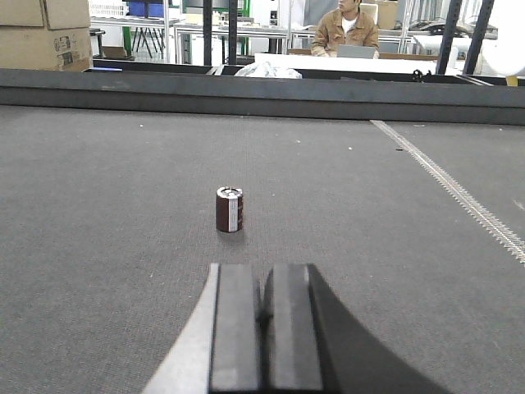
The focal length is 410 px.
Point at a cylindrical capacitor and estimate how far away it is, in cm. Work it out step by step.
Pixel: (228, 200)
Opposite edges: (229, 187), (229, 231)
Apparent span = 231 - 187 = 44 px
True span ≈ 4.7 cm
Depth = focal length × true span / apparent span = 410 × 4.7 / 44 = 43.8 cm
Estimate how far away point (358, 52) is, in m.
2.787
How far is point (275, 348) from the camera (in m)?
0.083
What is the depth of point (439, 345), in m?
0.304
